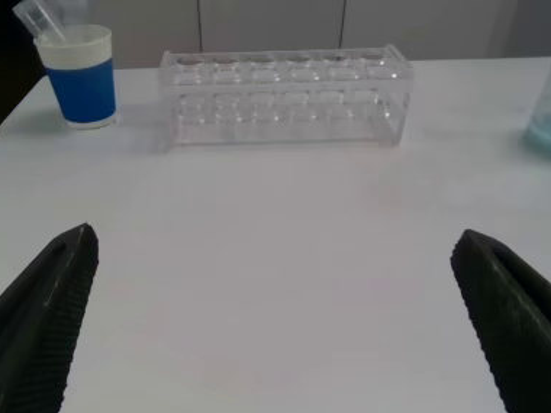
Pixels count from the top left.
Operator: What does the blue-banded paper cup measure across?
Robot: Somewhere near 2.5 inches.
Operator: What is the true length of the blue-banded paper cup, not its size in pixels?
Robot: Estimated 4.1 inches.
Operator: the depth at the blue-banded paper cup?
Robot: Roughly 18.2 inches from the viewpoint.
